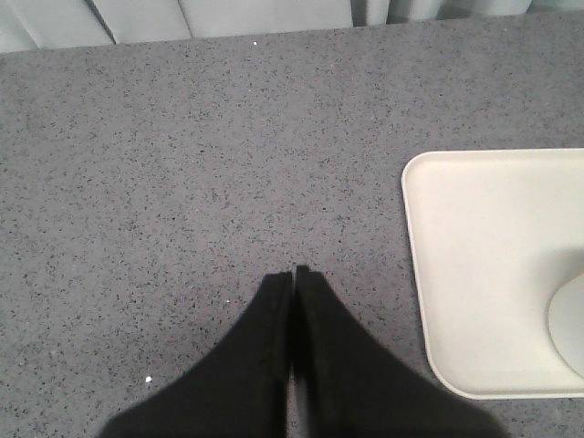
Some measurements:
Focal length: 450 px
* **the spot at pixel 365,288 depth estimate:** 15.4 in
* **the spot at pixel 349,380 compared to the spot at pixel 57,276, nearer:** The spot at pixel 349,380
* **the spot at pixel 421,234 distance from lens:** 16.2 in
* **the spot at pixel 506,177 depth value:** 17.2 in
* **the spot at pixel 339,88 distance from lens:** 19.5 in
